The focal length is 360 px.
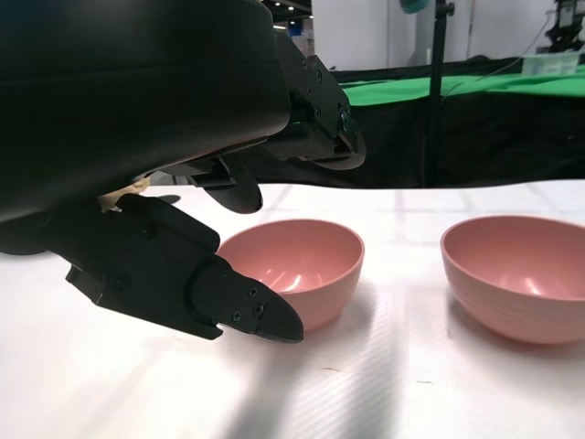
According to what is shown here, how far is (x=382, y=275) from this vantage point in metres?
0.34

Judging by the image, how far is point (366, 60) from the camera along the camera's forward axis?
1873 mm

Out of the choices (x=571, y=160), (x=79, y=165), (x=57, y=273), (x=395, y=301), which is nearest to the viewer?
(x=79, y=165)

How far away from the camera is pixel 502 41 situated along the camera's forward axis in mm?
1717

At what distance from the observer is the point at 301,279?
1.080 feet

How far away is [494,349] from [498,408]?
48 millimetres

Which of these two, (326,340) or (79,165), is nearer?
(79,165)

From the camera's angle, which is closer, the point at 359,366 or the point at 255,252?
the point at 359,366

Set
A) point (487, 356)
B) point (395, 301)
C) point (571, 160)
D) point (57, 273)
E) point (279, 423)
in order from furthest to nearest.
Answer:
point (571, 160) > point (57, 273) > point (395, 301) > point (487, 356) > point (279, 423)

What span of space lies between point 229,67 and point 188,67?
0.01 m

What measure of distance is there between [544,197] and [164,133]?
53.7 cm

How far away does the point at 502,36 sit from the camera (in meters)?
1.71

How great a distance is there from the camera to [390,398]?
0.702ft

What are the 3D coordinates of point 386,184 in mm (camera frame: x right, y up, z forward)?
(222, 88, 910)

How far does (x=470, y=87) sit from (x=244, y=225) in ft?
2.18

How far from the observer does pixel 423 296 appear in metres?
0.30

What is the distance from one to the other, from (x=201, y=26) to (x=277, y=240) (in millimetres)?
272

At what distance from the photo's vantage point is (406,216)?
45.3cm

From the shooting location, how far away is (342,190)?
1.847ft

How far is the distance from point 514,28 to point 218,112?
82.75 inches

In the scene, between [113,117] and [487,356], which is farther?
[487,356]

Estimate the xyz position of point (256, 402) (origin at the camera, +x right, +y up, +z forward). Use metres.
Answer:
(-0.025, -0.112, 0.219)

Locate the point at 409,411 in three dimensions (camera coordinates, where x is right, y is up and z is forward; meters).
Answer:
(0.064, -0.110, 0.205)
